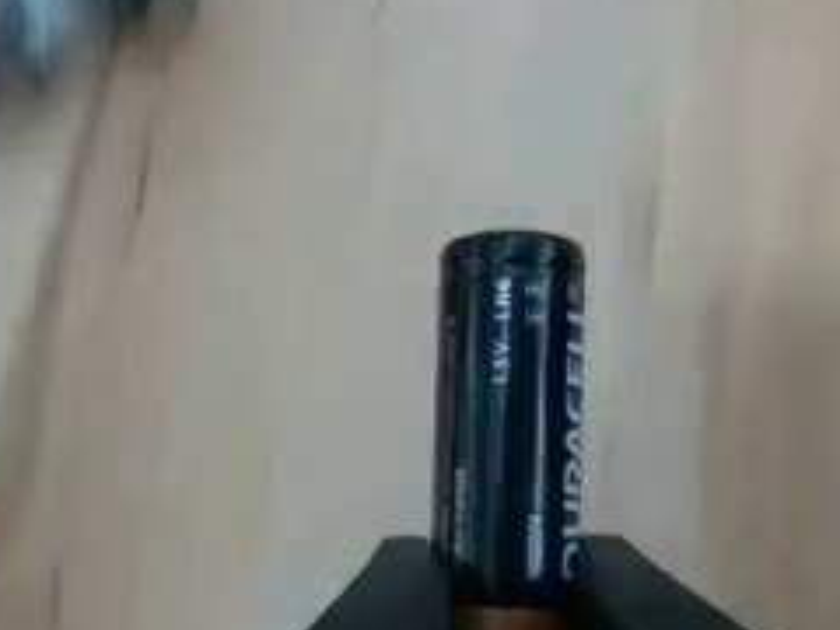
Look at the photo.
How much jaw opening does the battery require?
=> 1.3cm
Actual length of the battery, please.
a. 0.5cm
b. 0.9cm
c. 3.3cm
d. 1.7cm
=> c. 3.3cm
